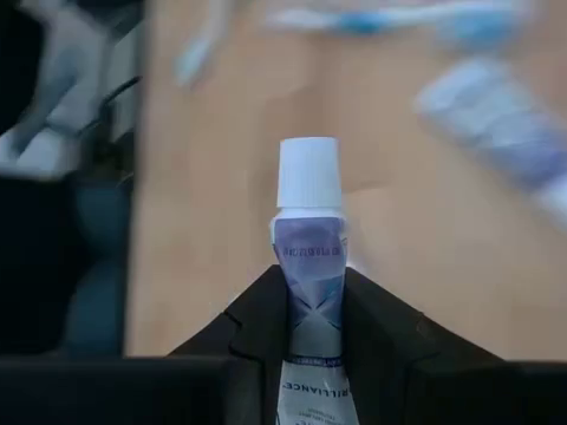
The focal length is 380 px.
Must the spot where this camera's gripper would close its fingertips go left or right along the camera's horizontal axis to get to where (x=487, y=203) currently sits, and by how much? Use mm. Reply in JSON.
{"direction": "right", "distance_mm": 84}

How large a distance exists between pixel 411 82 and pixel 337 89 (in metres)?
0.05

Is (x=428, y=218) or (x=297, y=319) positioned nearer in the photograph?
(x=297, y=319)

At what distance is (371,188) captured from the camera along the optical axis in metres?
0.21

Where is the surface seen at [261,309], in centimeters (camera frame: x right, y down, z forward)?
(-0.4, 1.9, 7.6)

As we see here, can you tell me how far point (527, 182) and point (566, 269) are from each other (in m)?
0.04

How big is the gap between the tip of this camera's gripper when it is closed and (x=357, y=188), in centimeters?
12.0

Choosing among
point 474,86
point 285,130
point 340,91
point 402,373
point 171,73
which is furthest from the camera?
point 171,73

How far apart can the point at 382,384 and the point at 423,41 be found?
196 mm

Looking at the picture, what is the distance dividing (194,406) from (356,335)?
0.183 feet

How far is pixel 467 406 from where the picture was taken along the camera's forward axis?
0.04 metres

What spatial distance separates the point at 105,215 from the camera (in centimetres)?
38.3

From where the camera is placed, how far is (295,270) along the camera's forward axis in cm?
8.7

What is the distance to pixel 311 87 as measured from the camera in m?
0.25

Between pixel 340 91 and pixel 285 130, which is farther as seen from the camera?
pixel 285 130

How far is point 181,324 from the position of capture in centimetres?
29.4

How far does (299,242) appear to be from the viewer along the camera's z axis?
86mm

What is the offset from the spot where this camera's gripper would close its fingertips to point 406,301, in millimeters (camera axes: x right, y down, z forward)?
(52, 26, 83)

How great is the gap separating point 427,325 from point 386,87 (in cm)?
17.7

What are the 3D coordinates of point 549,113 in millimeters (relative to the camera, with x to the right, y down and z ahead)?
(117, -43, 168)

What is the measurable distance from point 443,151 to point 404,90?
4.3 centimetres

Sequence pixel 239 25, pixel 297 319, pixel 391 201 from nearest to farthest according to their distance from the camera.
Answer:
pixel 297 319, pixel 391 201, pixel 239 25

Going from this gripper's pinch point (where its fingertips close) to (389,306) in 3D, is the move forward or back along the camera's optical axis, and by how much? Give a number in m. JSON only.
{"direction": "back", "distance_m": 0.030}

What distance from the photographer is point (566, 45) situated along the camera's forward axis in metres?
0.17

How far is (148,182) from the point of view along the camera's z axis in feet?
1.16

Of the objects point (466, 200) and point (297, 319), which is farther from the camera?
point (466, 200)

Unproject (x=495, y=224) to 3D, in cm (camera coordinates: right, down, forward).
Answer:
(9.6, 0.6, 17.4)
